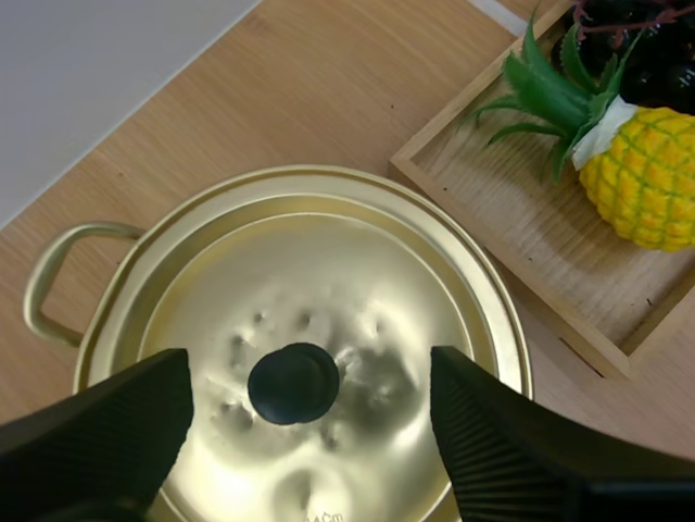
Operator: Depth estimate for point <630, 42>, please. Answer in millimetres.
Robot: 210 mm
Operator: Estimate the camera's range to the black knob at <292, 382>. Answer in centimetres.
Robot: 12.9 cm
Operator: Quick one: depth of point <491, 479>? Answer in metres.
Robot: 0.075 m
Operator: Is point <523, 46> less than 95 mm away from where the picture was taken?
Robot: no
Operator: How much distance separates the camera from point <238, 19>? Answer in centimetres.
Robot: 27.3 cm
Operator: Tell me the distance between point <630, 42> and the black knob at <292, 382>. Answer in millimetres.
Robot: 230 mm
